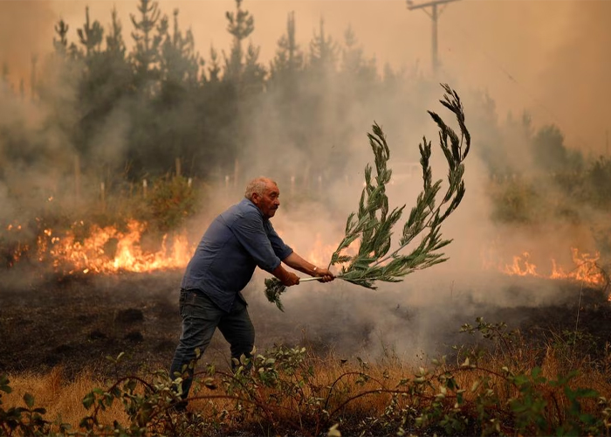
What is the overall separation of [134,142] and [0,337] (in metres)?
16.9

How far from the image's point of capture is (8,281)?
1027 cm

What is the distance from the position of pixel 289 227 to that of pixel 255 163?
419 inches

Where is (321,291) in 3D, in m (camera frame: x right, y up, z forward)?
(0.25, -1.14, 9.66)

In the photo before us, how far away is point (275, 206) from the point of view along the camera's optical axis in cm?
498

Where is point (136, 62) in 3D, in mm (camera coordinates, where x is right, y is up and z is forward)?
(-8664, 7992, 31562)

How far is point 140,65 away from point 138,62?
3.14 m

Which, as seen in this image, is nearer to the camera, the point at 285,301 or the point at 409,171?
the point at 285,301

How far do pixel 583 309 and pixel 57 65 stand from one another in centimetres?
2167

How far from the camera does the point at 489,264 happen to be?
480 inches

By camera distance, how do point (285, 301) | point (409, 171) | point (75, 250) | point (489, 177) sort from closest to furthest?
point (285, 301) < point (75, 250) < point (409, 171) < point (489, 177)

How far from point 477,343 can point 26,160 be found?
1252cm

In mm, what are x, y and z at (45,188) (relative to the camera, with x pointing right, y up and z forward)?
(-5219, 605, 12367)

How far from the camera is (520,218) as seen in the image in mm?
13477

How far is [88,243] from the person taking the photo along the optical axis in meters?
11.7

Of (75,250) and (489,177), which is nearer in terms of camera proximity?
(75,250)

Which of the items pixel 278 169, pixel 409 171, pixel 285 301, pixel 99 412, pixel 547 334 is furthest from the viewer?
pixel 278 169

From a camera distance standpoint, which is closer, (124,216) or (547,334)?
(547,334)

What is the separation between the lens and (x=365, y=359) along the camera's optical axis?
6.43 metres

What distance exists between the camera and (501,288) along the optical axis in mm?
9398

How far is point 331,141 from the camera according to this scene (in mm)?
23688

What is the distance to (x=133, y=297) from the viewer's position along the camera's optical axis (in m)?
9.58

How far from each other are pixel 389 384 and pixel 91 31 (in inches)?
1119
